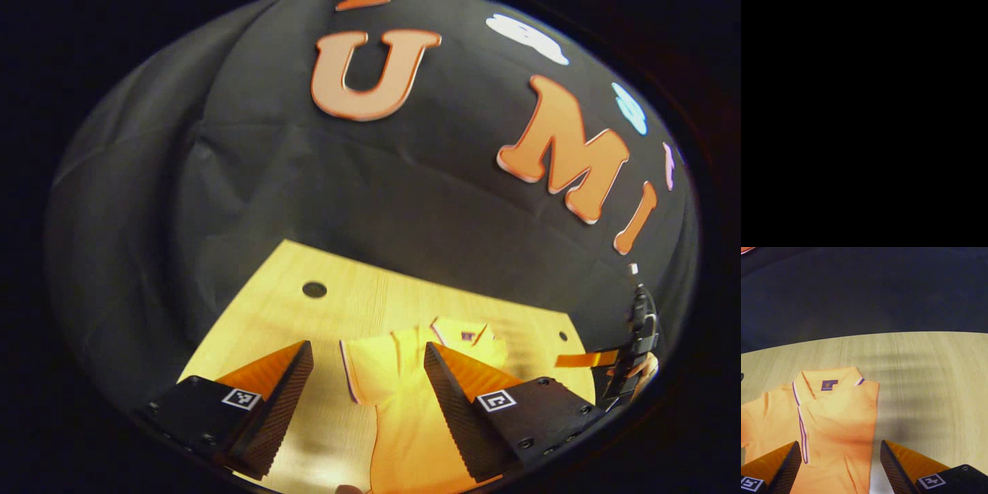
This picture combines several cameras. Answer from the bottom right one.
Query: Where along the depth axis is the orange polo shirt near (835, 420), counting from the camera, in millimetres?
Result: Around 296 mm
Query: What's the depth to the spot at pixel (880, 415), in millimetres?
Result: Around 297 mm
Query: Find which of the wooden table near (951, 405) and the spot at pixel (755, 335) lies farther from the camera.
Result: The spot at pixel (755, 335)
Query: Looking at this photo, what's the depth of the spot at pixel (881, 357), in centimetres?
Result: Around 40.1 cm
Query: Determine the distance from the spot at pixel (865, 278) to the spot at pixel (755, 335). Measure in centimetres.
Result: Around 42.0 cm
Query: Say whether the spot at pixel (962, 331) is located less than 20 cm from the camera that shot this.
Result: Nope
